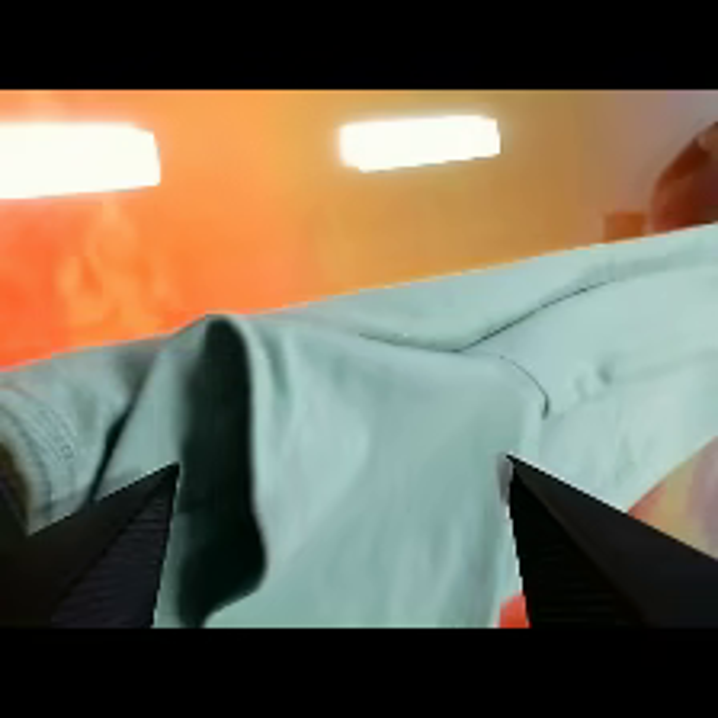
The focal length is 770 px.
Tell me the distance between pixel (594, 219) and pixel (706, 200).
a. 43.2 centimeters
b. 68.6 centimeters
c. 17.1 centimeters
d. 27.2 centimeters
c
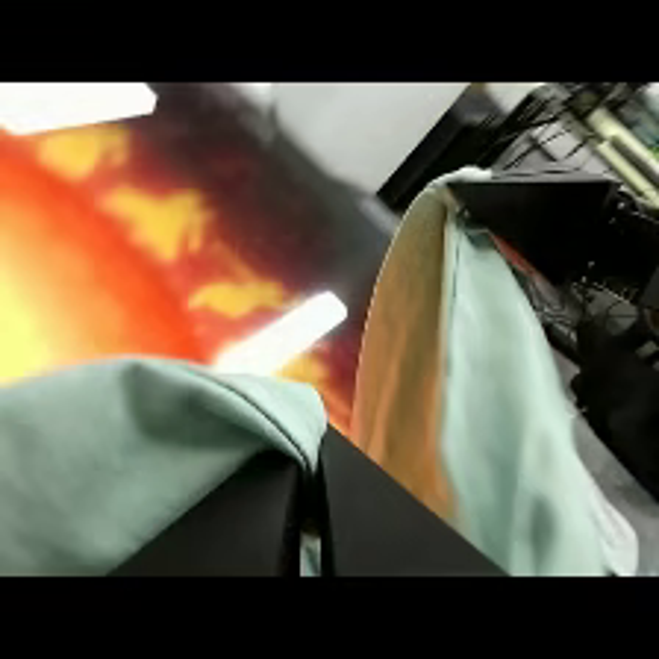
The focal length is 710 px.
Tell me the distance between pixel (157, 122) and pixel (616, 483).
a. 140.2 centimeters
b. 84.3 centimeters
b
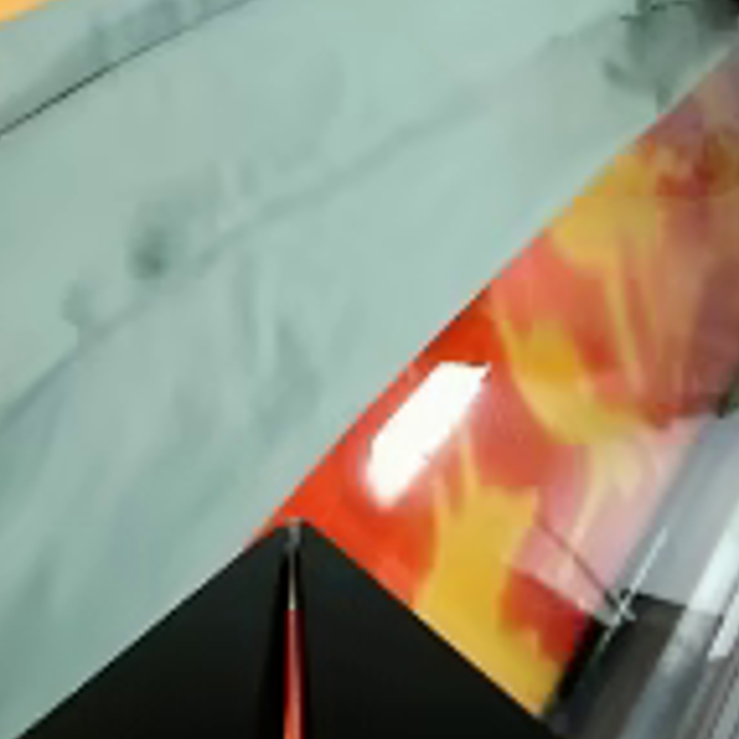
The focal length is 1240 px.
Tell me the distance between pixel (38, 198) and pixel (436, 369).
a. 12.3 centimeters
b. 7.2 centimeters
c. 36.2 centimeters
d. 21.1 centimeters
d
